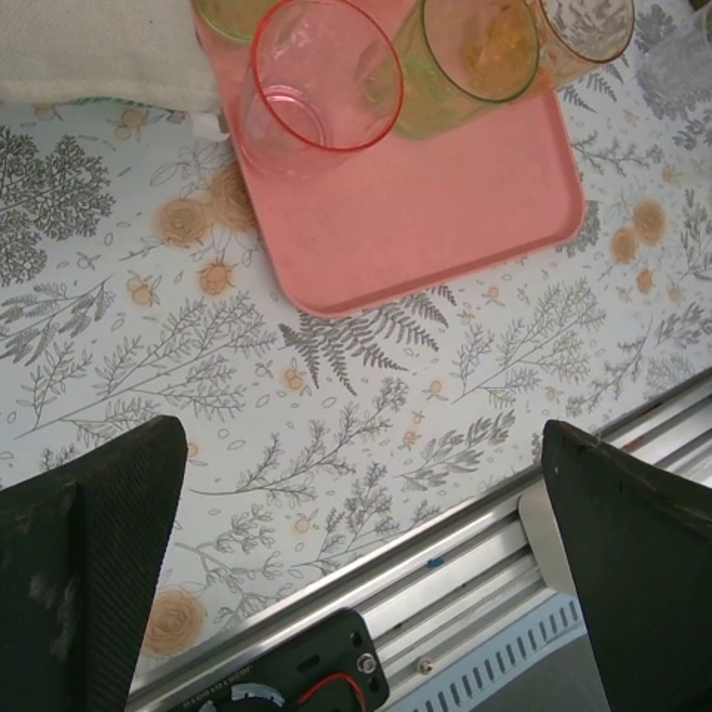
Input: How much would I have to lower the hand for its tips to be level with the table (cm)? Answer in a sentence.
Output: The tips are 23 centimeters up.
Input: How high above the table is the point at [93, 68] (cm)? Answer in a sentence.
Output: It's 8 centimeters up.
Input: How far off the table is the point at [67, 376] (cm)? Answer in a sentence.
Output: It's 0 centimeters up.
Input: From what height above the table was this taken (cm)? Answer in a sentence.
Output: The camera is at 37 centimeters.
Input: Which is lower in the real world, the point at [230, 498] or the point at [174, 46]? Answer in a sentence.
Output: It's the point at [230, 498].
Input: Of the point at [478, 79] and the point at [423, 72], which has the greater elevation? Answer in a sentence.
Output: The point at [423, 72] is higher.
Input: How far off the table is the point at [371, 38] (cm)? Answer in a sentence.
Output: It's 8 centimeters up.
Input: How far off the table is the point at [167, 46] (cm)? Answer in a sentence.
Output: It's 8 centimeters up.
